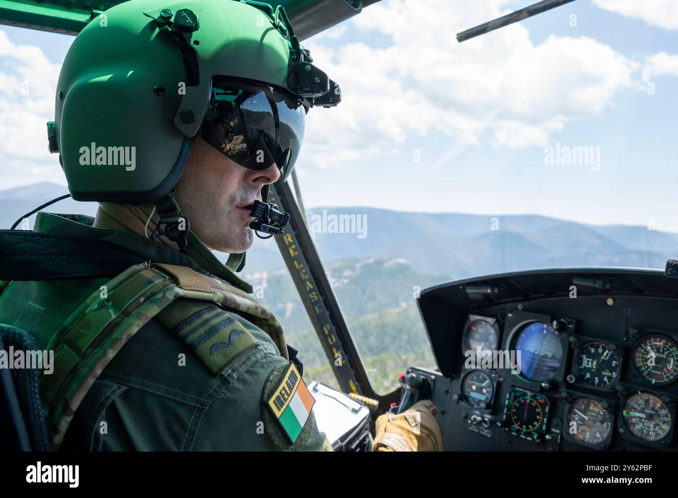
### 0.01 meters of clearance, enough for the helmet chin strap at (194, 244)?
no

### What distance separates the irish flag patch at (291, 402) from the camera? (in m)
~0.690 meters

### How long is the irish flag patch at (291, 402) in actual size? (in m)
~0.083 meters

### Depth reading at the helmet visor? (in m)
~0.850 meters

